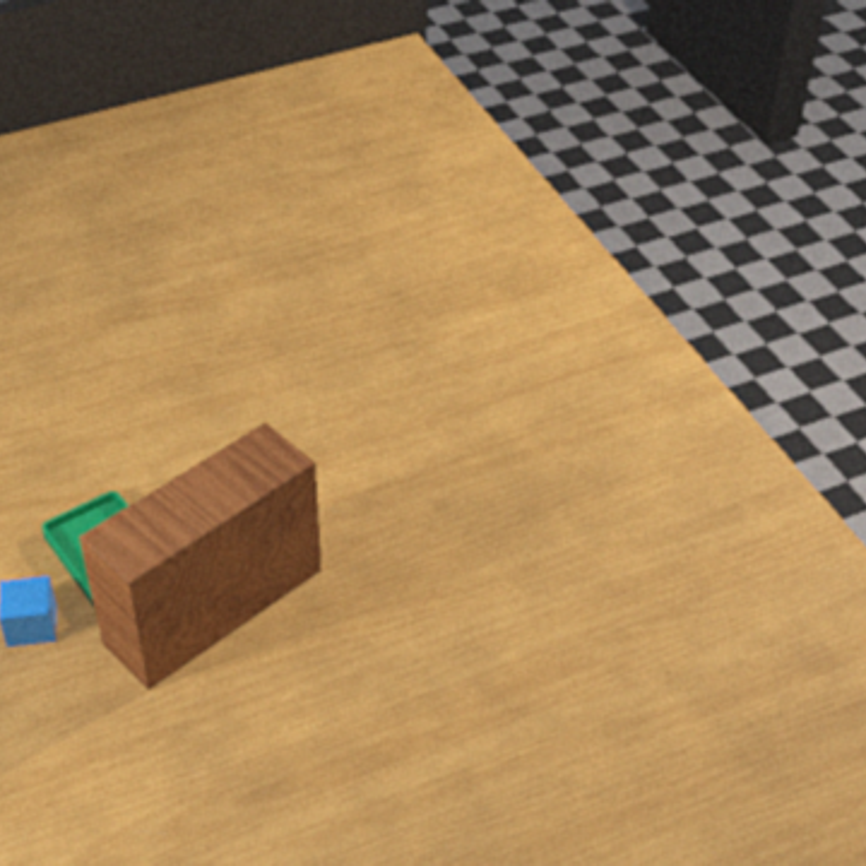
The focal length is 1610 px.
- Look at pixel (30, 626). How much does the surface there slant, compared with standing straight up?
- 2°
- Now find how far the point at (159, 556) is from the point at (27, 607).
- 13.0 centimeters
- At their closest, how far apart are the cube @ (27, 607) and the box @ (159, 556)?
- 3.2 centimeters
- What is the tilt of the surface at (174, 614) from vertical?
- 0°
